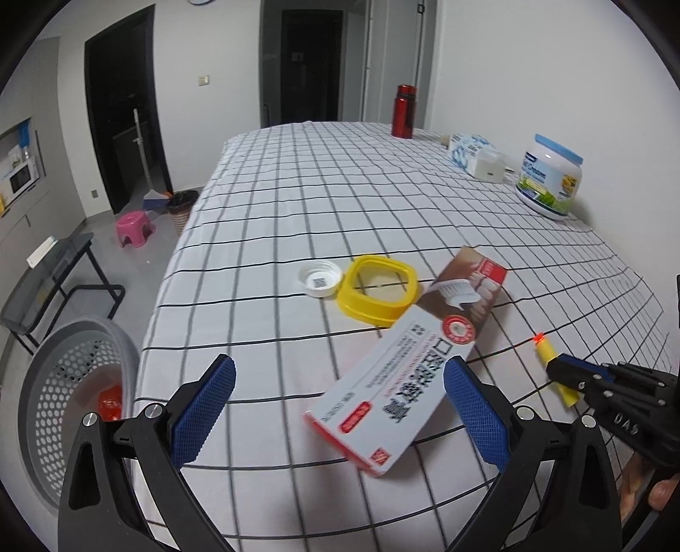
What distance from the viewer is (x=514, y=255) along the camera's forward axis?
11.42 inches

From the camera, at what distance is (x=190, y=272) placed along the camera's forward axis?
0.24 m

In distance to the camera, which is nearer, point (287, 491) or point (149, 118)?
point (287, 491)

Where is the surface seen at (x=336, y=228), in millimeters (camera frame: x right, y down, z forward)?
(-5, -66, 304)

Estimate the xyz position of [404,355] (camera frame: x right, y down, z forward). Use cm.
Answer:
(3.7, 4.2, 14.5)

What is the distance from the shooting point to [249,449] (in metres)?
0.13

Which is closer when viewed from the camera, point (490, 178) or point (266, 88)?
point (490, 178)

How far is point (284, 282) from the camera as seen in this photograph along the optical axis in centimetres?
23.4

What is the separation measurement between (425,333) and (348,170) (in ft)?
1.26

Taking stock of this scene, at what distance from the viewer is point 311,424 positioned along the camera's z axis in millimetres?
123

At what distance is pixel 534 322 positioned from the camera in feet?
0.68

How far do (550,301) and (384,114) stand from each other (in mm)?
2063

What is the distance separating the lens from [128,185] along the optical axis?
207.0 centimetres

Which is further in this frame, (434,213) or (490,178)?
(490,178)

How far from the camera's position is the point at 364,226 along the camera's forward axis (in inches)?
12.14

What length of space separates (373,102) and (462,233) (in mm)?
2088

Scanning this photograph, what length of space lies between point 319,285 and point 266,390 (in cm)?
10.6

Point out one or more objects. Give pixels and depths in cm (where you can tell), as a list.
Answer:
- toothpaste box [403,370]: 13.8 cm
- white cap [319,278]: 23.9 cm
- grey perforated basket [64,408]
- checked tablecloth [298,204]: 34.4 cm
- yellow foam dart [545,349]: 15.8 cm
